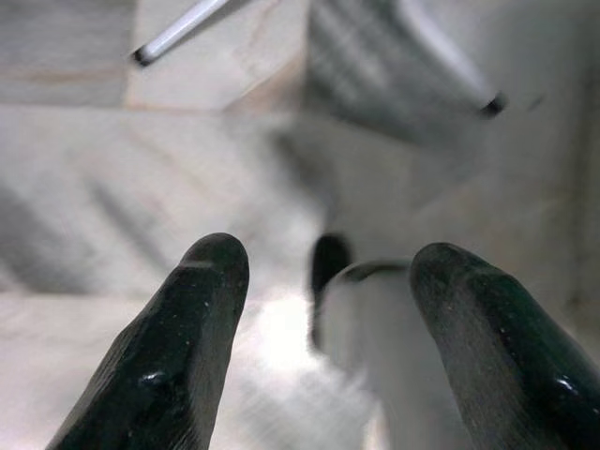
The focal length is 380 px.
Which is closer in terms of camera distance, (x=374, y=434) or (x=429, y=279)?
(x=429, y=279)

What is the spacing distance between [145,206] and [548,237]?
0.81 m

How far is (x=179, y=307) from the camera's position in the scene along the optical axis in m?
0.07

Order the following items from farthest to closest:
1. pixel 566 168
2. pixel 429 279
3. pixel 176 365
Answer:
pixel 566 168 → pixel 429 279 → pixel 176 365

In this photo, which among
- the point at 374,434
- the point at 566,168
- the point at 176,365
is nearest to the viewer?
the point at 176,365

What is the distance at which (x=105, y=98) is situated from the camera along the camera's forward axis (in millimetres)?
622

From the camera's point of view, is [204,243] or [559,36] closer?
[204,243]

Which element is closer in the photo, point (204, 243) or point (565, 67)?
point (204, 243)

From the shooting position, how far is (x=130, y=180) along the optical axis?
621 mm

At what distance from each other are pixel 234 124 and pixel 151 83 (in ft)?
0.50

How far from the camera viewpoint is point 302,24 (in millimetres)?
642

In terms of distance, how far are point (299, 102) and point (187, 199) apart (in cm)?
24.5

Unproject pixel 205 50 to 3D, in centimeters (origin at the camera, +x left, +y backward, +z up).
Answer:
(16.3, -62.9, 28.4)

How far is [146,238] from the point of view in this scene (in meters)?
0.62

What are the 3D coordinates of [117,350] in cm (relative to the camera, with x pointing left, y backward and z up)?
(3.0, -6.0, -2.1)

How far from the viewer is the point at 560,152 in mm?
823

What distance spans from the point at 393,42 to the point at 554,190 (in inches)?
19.29

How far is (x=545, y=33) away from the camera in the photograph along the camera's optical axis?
0.82 meters

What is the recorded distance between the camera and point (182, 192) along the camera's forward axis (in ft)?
2.04

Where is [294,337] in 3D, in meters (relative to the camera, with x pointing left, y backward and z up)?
(0.015, -0.616, -0.188)

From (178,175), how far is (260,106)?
0.18 m

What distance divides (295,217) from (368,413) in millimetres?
339

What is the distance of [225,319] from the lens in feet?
0.26
